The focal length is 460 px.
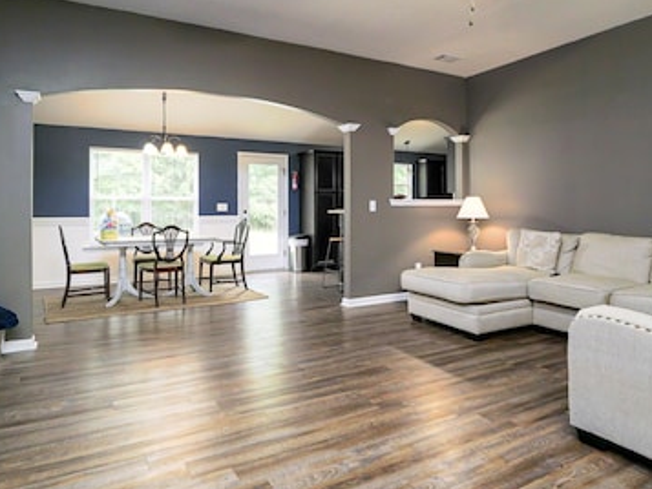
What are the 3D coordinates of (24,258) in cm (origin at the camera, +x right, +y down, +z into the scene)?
(-240, 9, 381)

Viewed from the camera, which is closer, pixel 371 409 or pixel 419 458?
pixel 419 458

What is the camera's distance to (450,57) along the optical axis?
5.21m

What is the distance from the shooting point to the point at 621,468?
212cm

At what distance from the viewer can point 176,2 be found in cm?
382

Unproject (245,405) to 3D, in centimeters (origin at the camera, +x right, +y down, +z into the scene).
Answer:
(-46, 91, 279)

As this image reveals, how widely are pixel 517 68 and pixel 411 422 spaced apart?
4.53m

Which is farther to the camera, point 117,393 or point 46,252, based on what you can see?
point 46,252

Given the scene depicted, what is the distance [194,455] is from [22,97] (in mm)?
3190

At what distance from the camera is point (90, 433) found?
98.4 inches

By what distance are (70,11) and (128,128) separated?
3.89 m

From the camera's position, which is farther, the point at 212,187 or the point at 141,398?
the point at 212,187

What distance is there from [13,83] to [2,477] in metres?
3.00

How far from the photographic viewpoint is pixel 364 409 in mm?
2715

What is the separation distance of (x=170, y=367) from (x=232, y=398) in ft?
2.51

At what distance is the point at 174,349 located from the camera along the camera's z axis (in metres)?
3.84

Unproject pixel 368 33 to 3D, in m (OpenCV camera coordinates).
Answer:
(0.43, -2.15, 4.50)

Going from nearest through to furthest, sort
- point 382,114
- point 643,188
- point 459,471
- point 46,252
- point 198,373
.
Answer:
point 459,471 → point 198,373 → point 643,188 → point 382,114 → point 46,252

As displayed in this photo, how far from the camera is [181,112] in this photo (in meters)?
6.87

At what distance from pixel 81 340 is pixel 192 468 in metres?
2.49

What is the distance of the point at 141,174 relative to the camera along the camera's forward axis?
7.84m

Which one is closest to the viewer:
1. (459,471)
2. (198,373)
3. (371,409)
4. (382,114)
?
(459,471)

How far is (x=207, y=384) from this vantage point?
123 inches
